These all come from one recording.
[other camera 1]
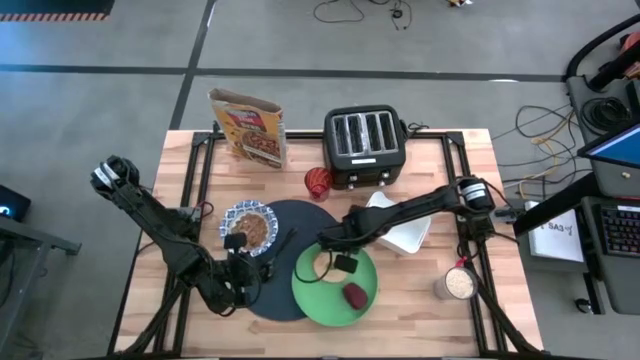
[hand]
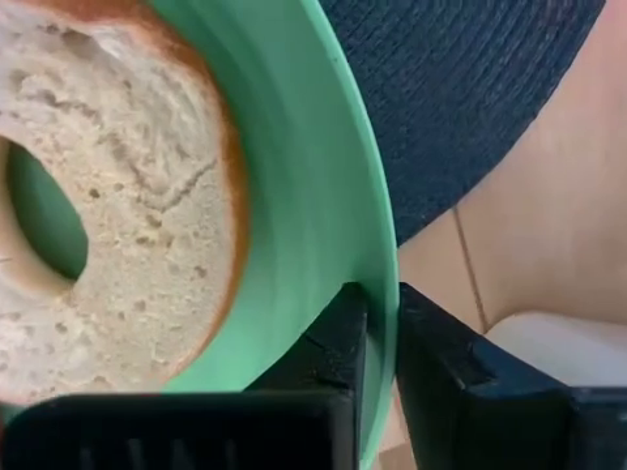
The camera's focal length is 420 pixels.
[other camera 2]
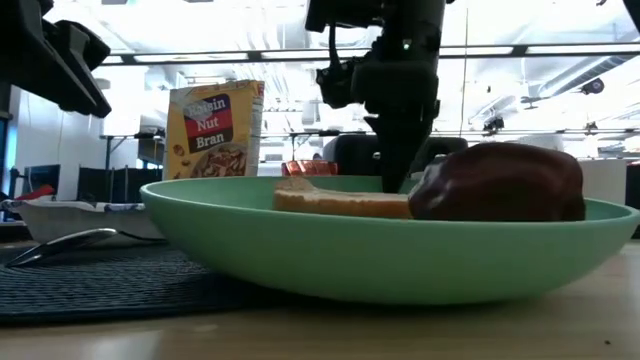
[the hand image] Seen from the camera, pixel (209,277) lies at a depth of twelve centimetres.
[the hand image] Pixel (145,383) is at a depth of thirteen centimetres.
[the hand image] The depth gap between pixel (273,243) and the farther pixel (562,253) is four centimetres.
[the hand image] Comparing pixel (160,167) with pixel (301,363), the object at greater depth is pixel (160,167).
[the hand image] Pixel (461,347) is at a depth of seven centimetres.
